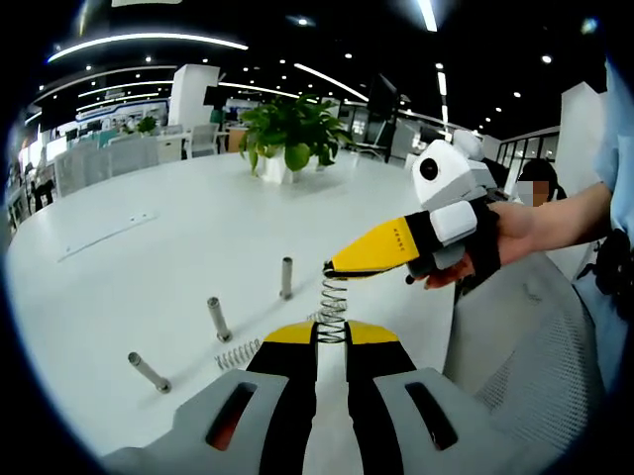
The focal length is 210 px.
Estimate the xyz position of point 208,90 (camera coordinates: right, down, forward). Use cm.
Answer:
(-197.3, -237.0, 254.2)

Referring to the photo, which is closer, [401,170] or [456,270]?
[456,270]

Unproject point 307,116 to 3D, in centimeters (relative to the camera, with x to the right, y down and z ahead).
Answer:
(-5.0, -32.2, 52.7)

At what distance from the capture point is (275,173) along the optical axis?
0.646 m

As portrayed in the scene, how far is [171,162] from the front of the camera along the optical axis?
792mm

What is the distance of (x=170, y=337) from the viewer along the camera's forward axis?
15.6 cm

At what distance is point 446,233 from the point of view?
108 millimetres

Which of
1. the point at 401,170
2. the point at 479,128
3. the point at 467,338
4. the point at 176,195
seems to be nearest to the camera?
the point at 467,338

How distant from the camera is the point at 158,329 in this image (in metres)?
0.158

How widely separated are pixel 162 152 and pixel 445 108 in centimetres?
653.7

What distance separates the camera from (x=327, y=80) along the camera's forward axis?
484.4cm

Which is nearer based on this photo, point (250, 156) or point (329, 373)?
point (329, 373)

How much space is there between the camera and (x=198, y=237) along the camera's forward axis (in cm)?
32.4

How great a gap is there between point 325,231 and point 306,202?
0.156 meters

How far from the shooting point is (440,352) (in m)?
0.195

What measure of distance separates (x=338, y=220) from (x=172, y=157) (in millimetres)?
2724

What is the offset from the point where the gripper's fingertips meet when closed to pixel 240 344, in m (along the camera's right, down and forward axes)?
(-0.090, 0.058, 0.063)

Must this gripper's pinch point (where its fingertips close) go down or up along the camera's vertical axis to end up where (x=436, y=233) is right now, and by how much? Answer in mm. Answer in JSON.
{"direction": "up", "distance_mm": 57}

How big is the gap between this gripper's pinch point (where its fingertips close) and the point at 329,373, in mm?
95

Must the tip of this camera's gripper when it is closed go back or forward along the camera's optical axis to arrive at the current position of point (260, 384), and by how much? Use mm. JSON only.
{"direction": "back", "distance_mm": 64}

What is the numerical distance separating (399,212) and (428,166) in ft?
1.461

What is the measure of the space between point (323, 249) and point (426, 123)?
631.5cm

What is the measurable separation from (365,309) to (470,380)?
16.7 cm

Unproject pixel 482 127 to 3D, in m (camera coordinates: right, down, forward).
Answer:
(4.679, -3.085, 4.351)

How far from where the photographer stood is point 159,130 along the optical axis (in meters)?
2.371

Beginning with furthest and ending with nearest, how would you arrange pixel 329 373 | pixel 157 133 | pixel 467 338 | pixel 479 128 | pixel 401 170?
pixel 479 128 → pixel 157 133 → pixel 401 170 → pixel 467 338 → pixel 329 373
